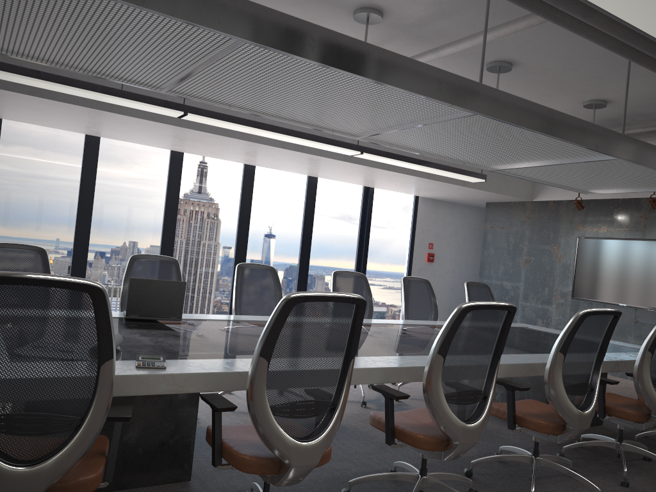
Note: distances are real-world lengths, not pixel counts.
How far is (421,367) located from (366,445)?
3.84 feet

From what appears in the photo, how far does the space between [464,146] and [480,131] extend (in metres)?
0.57

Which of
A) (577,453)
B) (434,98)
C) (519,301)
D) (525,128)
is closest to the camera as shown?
(434,98)

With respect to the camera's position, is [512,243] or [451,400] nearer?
[451,400]

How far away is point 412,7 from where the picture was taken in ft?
14.9

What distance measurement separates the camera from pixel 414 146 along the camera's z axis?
16.1ft

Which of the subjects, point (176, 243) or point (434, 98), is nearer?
point (434, 98)

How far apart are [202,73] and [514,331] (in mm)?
3809

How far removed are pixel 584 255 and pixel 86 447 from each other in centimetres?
805

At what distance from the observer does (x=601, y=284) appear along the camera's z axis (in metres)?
8.20

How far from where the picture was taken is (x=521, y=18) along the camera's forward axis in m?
4.17

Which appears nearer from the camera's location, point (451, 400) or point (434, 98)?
point (451, 400)

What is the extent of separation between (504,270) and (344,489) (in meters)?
7.42

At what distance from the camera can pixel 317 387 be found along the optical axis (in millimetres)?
2445

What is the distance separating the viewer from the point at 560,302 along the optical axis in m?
8.87

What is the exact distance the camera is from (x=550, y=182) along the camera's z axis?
610 cm

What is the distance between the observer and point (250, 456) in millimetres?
2307

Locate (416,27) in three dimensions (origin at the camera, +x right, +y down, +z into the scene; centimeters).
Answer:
(77, -190, 494)

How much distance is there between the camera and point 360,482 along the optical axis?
307 cm

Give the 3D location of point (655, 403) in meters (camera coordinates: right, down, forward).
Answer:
(2.18, 1.05, 3.78)

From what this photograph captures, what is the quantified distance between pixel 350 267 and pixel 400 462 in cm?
665

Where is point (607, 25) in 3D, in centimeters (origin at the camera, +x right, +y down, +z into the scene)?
(164, -129, 333)

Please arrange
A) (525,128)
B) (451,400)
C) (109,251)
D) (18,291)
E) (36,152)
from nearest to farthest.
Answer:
(18,291), (451,400), (525,128), (36,152), (109,251)
